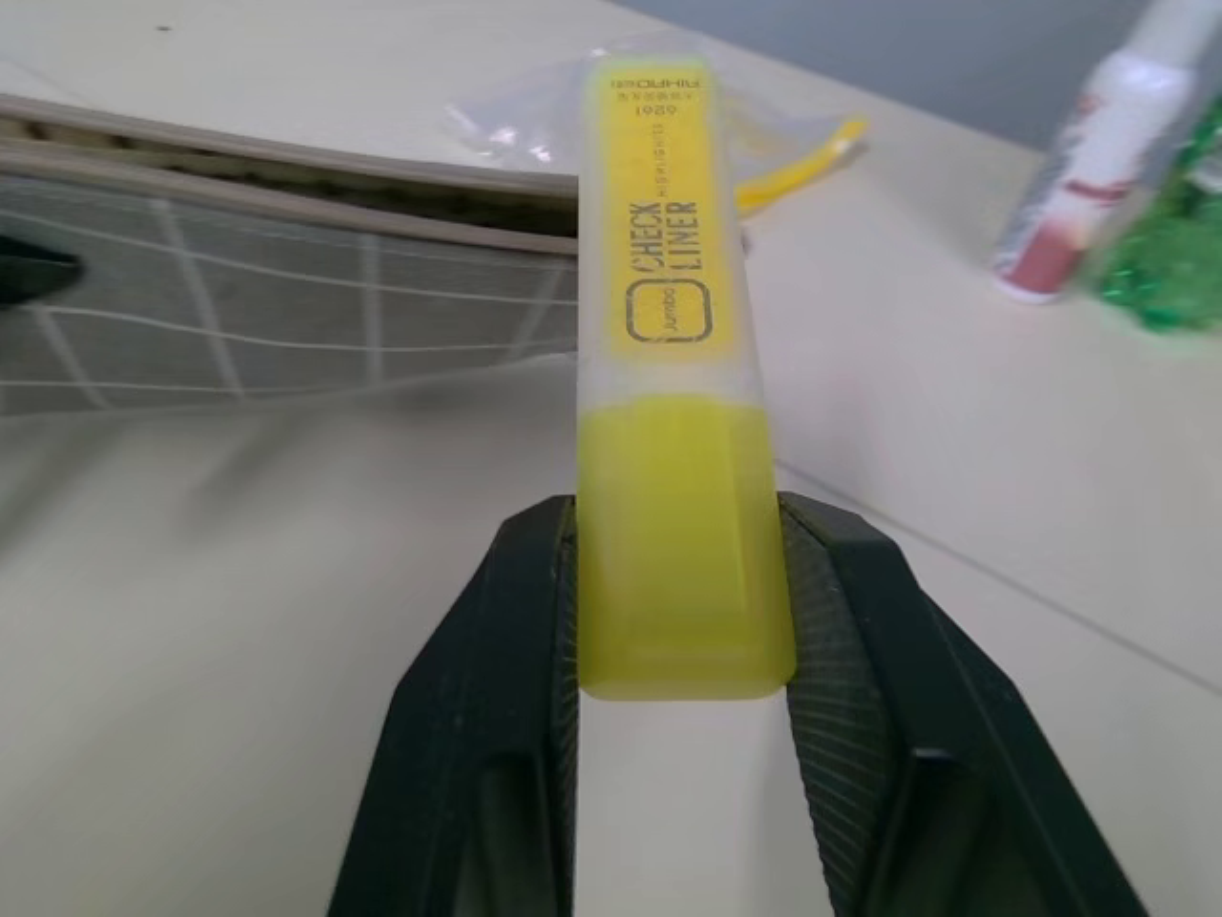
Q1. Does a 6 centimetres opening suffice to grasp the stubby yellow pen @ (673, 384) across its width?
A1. Yep.

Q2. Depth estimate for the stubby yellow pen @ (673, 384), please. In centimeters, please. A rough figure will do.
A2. 10 centimetres.

